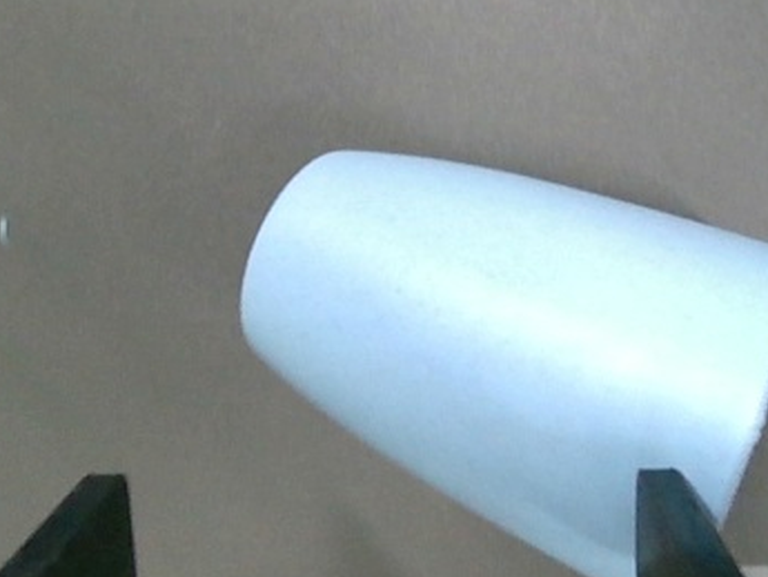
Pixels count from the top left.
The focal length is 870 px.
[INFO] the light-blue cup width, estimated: 7 cm
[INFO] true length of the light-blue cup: 11 cm
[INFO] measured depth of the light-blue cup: 16 cm
